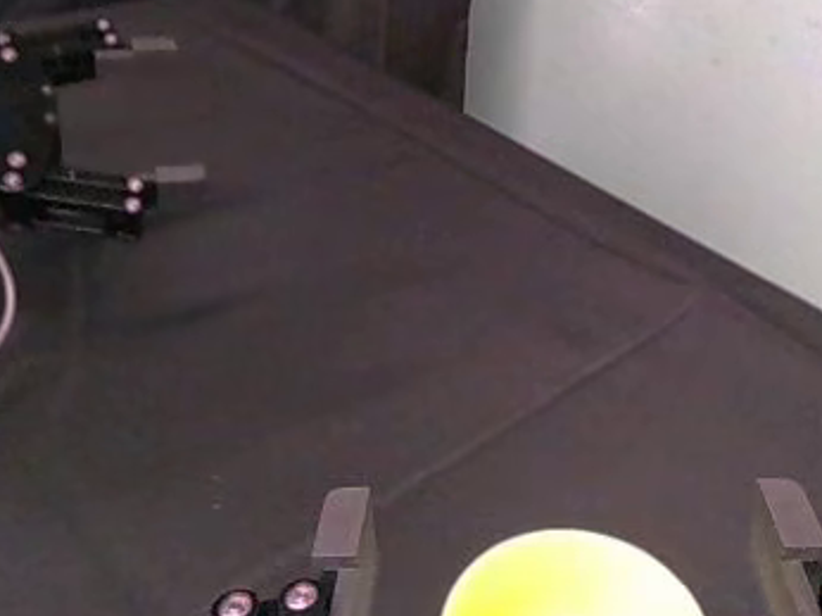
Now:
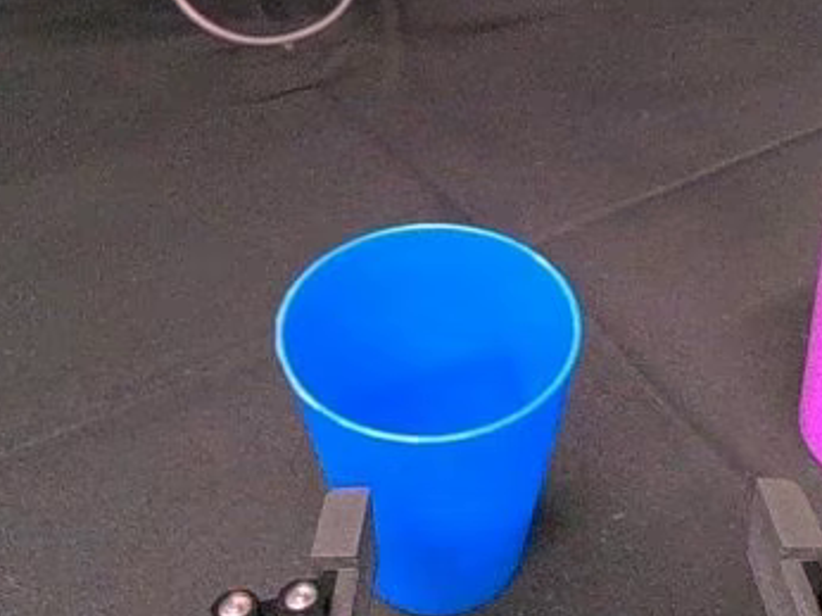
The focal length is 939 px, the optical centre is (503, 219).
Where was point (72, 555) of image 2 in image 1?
out of view
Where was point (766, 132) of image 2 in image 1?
[462, 431]
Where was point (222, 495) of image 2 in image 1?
out of view
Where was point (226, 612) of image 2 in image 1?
on the gripper
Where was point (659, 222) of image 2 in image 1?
hidden
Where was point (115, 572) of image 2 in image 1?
out of view
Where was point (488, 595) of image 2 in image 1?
out of view
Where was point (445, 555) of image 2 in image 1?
out of view
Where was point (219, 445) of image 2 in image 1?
out of view
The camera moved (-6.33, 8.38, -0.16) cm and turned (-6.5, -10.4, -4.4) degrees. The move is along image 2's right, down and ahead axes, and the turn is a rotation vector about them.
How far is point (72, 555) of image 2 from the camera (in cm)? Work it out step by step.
Same point in image 1: out of view, so can't triangulate
Depth by eye ≈ 24.0 cm
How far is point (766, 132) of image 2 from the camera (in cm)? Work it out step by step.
Same point in image 1: (462, 431)
Lens distortion: small
With the camera's turn undone = (462, 431) rotated by (6.5, 10.4, 4.4) degrees = (620, 325)
Shift in y = 325 - 132 = 193 px
Pixels from centre = 325 - 219 = 106 px
Depth = (focal length × move down - pixels from centre × move ahead) / shift = (939 × 8.38 - 106 × (-0.16)) / 193 = (7868.82 - (-16.96)) / 193 = 7885.78 / 193 = 40.9 cm
